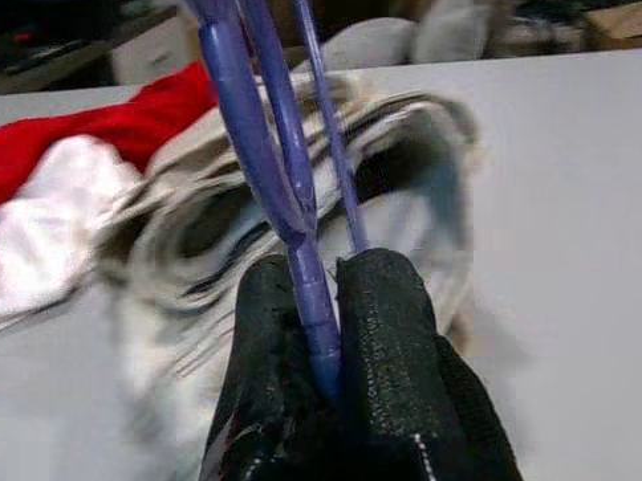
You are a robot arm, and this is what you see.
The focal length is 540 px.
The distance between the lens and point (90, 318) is 27 cm.
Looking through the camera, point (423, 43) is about 122 cm away.
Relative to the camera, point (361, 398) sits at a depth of 6 cm.
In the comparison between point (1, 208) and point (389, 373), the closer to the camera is point (389, 373).
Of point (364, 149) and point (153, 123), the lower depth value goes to point (364, 149).
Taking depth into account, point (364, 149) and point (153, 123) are 25 cm apart.
